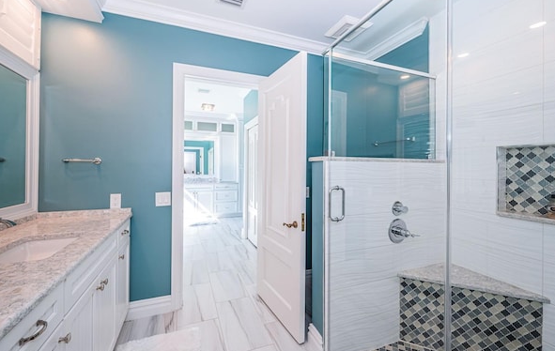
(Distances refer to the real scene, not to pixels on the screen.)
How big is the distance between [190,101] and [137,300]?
391 centimetres

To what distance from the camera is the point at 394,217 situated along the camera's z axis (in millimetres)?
1873

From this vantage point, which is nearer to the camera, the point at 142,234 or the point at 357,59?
the point at 142,234

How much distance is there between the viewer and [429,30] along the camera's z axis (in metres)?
2.12

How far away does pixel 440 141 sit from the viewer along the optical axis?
77.2 inches

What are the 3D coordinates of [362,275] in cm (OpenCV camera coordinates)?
(63, 75, 178)

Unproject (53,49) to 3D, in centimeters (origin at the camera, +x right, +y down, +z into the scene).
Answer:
(-176, -99, 173)

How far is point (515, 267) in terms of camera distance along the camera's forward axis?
166 centimetres

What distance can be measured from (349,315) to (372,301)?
0.72ft

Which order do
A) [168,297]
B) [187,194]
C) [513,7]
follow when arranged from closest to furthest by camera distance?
[513,7], [168,297], [187,194]

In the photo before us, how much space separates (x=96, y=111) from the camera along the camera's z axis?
6.05 ft

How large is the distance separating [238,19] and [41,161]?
6.61ft

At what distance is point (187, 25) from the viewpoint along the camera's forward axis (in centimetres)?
207

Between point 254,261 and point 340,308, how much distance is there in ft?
5.94

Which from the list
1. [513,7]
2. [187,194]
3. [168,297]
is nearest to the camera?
[513,7]

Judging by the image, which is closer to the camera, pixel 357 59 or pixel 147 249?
pixel 147 249

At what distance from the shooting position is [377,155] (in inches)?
91.2

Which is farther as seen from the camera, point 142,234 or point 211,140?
point 211,140

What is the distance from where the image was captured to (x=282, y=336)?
186 centimetres

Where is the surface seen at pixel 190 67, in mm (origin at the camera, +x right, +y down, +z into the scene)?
(-809, -1000, 2093)

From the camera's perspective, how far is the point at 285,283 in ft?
6.29

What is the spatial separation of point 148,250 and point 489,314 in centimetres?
260

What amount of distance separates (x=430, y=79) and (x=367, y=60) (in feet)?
1.99
